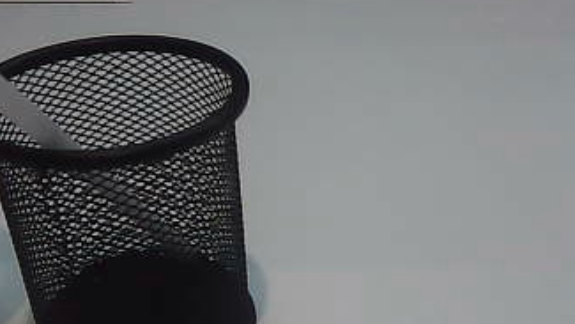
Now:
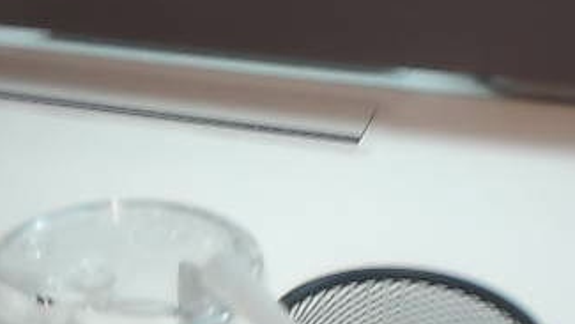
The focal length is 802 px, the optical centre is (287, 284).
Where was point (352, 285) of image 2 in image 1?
[67, 59]
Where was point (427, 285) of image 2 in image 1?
[135, 50]
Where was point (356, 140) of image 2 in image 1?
out of view
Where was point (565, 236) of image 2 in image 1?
[321, 49]
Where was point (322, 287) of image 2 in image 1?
[29, 63]
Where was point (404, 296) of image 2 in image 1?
[116, 64]
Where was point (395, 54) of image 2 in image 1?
out of view
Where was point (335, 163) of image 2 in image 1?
[94, 14]
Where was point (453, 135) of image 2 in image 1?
out of view
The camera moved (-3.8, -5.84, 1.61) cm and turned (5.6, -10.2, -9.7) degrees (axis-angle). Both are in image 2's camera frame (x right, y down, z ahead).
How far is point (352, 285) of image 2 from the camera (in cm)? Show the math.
In image 1: (67, 59)
Lens distortion: small
Without the rotation = (67, 59) rotated by (-5.6, 10.2, 9.7) degrees = (250, 126)
Shift in y = 126 - 285 = -159 px
Pixels from centre = 126 - 284 = -158 px
Depth = (focal length · move down - pixels from centre · move ahead) / shift = (802 · (-5.84) - (-158) · 1.61) / (-159) = (-4683.68 - (-254.38)) / (-159) = -4429.3 / (-159) = 27.9 cm
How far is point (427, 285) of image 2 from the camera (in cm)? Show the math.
In image 1: (135, 50)
Lens distortion: small
Without the rotation = (135, 50) rotated by (-5.6, 10.2, 9.7) degrees = (314, 126)
Shift in y = 126 - 285 = -159 px
Pixels from centre = 126 - 284 = -158 px
Depth = (focal length · move down - pixels from centre · move ahead) / shift = (802 · (-5.84) - (-158) · 1.61) / (-159) = (-4683.68 - (-254.38)) / (-159) = -4429.3 / (-159) = 27.9 cm
